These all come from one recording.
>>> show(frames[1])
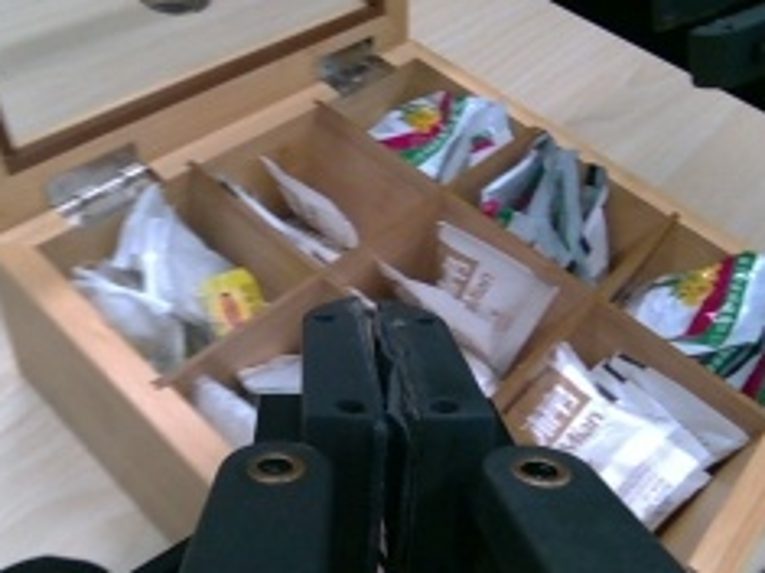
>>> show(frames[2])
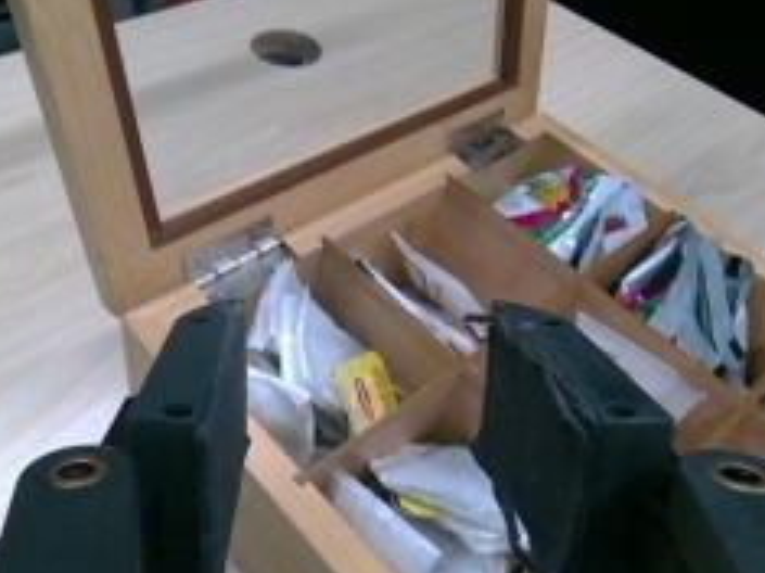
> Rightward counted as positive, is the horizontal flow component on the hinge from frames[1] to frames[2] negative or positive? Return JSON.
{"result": "positive"}
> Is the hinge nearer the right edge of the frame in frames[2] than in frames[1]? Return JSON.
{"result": "yes"}
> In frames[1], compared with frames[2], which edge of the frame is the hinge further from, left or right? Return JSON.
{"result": "right"}
